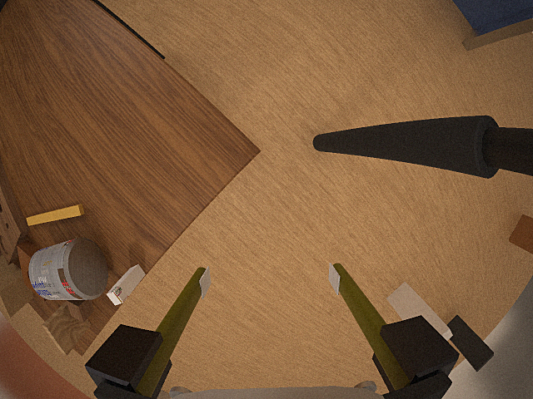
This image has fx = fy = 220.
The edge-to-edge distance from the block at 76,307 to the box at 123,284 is 11.8 cm.
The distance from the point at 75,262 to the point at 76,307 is 11.8 cm.
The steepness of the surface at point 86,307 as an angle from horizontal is 90 degrees.
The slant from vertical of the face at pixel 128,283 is 0 degrees.
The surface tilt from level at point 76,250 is 90 degrees.
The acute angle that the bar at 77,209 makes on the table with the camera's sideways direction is 8 degrees.
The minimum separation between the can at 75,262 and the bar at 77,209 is 2.8 cm.
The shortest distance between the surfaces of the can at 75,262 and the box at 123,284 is 3.2 cm.
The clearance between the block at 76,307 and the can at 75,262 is 0.9 cm.
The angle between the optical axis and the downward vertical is 14 degrees.
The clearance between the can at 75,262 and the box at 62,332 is 3.1 cm.
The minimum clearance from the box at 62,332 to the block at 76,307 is 0.7 cm.
